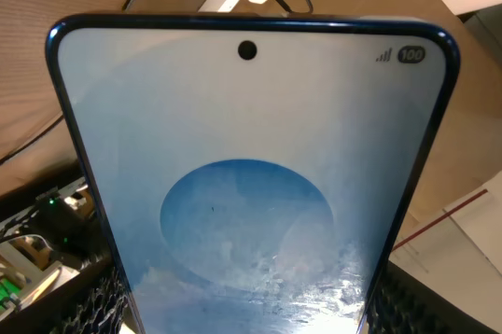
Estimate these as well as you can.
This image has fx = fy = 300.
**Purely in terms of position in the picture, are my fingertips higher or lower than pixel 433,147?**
lower

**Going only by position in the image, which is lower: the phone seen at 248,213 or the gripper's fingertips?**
the gripper's fingertips

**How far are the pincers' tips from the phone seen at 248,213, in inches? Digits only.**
1.1

